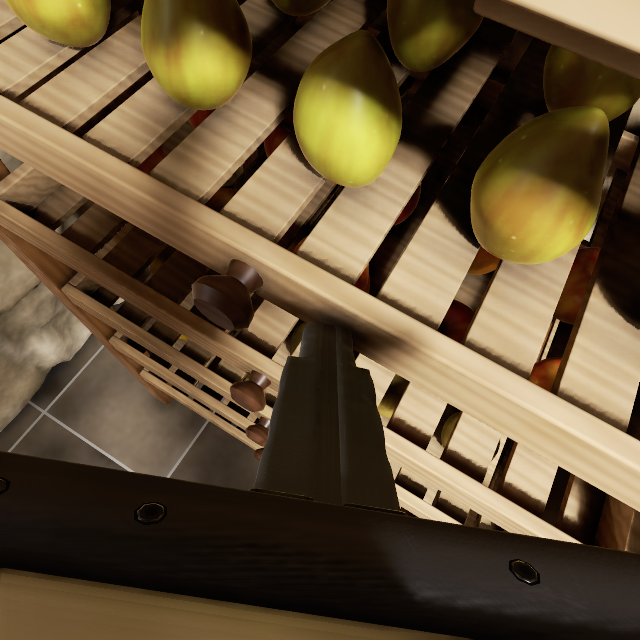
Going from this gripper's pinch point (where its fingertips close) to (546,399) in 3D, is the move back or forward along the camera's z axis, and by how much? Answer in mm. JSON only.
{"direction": "back", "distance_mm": 33}

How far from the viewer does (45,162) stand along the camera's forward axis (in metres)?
0.233

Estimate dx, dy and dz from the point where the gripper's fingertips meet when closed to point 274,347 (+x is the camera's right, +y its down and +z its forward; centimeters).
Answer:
(-4.2, 1.1, 17.9)

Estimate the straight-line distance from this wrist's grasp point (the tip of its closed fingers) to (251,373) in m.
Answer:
0.157

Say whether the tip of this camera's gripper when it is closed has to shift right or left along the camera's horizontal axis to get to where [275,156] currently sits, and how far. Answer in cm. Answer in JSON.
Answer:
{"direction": "left", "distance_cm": 2.9}

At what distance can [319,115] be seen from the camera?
209 mm

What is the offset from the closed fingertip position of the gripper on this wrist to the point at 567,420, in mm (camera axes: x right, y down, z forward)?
(94, 26, -36)

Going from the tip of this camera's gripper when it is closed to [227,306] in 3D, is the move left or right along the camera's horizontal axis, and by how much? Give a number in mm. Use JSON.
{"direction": "left", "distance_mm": 42}

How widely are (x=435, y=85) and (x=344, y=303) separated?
0.209 meters

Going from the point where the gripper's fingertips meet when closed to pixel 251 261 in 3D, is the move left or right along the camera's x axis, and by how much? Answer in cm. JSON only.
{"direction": "left", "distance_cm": 3.3}

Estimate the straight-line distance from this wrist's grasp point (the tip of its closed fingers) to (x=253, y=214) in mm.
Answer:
92

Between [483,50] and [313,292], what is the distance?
26.5cm

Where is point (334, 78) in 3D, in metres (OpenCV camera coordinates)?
(0.006, -0.108, 0.198)

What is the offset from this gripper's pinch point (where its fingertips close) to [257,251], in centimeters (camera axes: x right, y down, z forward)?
(-3.0, -4.3, -1.3)

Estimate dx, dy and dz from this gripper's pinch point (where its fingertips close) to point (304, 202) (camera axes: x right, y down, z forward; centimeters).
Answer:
(-1.1, -8.1, 4.9)

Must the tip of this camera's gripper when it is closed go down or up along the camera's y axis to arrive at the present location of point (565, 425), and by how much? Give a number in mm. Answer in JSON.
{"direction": "down", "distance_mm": 28}

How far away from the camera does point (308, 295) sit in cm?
19.5

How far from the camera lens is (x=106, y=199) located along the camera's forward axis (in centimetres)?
22.9

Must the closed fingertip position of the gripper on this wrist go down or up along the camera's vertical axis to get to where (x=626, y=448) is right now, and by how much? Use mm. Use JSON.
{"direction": "down", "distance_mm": 36}

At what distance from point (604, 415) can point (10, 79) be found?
0.393 meters
